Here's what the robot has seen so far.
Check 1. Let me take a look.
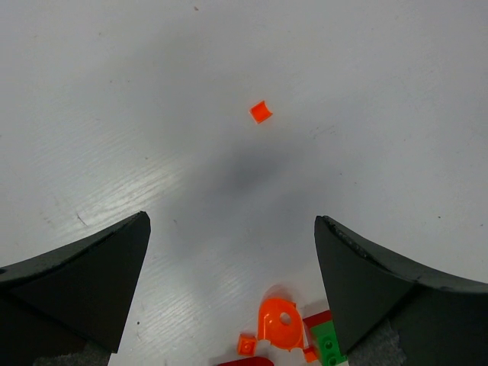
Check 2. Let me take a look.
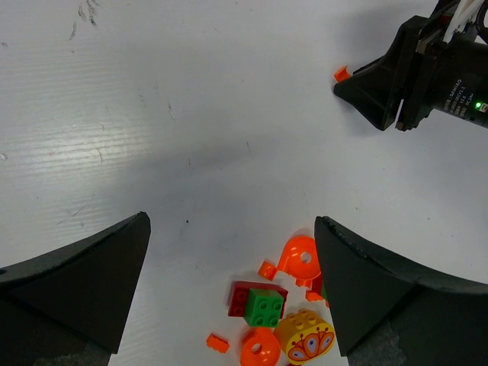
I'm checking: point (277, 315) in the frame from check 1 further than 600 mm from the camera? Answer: nope
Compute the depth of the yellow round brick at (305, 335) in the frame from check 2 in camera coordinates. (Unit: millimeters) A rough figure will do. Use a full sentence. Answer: The distance from the camera to the yellow round brick at (305, 335) in the frame from check 2 comes out to 323 mm.
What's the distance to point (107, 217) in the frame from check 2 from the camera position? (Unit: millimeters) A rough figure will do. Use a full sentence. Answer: Point (107, 217) in the frame from check 2 has a depth from the camera of 274 mm.
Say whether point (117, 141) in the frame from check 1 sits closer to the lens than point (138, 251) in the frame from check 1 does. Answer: nope
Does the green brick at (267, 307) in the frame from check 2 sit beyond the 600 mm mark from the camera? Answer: nope
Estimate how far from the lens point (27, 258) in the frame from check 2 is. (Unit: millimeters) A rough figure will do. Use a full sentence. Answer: Point (27, 258) in the frame from check 2 lies at roughly 254 mm from the camera.
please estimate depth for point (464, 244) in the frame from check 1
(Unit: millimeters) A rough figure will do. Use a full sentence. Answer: The distance from the camera to point (464, 244) in the frame from check 1 is 340 mm.
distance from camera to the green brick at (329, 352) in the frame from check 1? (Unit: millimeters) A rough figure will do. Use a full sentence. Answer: The distance between the lens and the green brick at (329, 352) in the frame from check 1 is 271 mm.
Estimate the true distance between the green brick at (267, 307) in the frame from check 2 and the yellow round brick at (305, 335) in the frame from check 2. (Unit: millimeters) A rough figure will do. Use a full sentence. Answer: The yellow round brick at (305, 335) in the frame from check 2 lies at a distance from the green brick at (267, 307) in the frame from check 2 of about 70 mm.
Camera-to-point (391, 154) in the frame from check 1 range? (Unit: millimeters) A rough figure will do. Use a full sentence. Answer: Looking through the camera, point (391, 154) in the frame from check 1 is about 322 mm away.
